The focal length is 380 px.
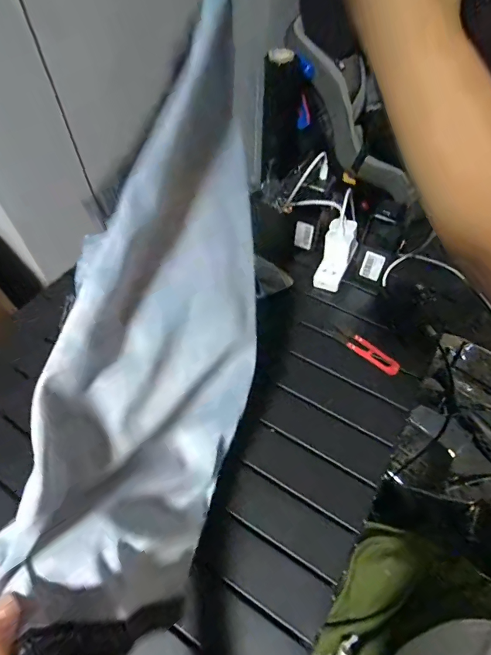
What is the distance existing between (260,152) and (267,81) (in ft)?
0.679

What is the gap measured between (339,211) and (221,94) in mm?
366

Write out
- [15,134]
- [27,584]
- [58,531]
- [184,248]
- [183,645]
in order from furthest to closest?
[15,134] → [183,645] → [184,248] → [58,531] → [27,584]

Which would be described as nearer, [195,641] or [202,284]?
[202,284]

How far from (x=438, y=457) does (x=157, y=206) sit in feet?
2.466

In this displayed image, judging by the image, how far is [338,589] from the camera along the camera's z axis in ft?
1.265

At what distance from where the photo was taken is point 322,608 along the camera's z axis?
14.82 inches

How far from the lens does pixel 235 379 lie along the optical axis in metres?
0.355

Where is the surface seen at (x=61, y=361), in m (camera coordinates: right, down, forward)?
(-0.097, 0.018, 0.201)

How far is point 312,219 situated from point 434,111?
1.319 feet

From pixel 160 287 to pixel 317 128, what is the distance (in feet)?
3.634

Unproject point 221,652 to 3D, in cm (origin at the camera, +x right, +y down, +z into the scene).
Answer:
(-2.4, 31.5, 35.8)

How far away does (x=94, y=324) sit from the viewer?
0.706ft

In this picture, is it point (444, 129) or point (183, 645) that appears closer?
point (444, 129)

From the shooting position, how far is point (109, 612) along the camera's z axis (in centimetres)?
22.5

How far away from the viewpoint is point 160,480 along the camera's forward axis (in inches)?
11.79

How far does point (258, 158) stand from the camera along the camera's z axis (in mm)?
1279

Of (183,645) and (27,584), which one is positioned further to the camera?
(183,645)

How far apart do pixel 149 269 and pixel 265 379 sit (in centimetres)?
36.6

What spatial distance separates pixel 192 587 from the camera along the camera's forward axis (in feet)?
1.256

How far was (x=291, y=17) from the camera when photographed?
0.945 meters

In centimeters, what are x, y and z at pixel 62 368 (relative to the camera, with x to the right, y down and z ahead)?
(-9.7, 2.2, 20.2)

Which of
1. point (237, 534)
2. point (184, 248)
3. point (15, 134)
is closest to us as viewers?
point (184, 248)
